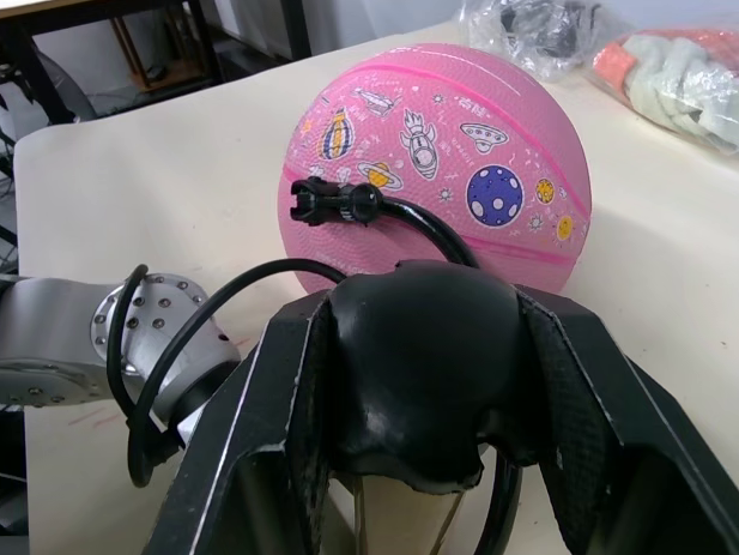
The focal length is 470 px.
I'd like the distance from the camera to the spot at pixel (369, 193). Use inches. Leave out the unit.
7.0
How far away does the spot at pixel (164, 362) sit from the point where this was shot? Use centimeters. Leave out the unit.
20.2
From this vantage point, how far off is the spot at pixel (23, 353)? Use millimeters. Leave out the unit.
219
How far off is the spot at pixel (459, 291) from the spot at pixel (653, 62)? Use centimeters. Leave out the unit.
54.4
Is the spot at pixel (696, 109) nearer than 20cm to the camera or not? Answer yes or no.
no
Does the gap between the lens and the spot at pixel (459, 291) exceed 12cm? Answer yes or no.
no
